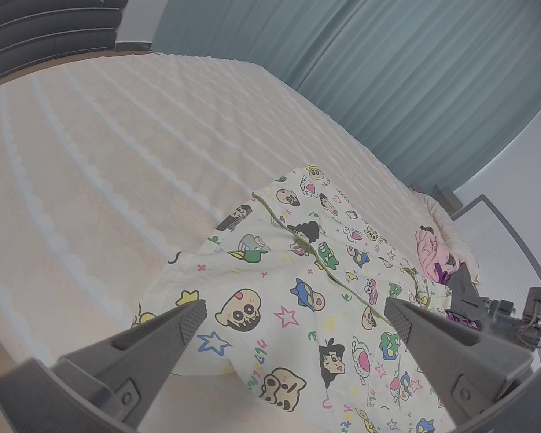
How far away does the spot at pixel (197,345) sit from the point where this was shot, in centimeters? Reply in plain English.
Measured from the camera, the spot at pixel (197,345) is 13 centimeters away.
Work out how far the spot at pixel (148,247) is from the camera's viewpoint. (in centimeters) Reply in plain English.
The spot at pixel (148,247) lies at roughly 17 centimeters from the camera.
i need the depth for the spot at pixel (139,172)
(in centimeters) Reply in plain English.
The spot at pixel (139,172) sits 21 centimeters from the camera.
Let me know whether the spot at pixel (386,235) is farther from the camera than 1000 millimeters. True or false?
False
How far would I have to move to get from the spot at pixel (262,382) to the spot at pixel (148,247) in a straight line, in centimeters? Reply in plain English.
The real-world distance between the spot at pixel (262,382) and the spot at pixel (148,247) is approximately 16 centimeters.
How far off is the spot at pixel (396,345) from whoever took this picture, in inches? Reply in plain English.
From where the picture was taken, the spot at pixel (396,345) is about 9 inches away.
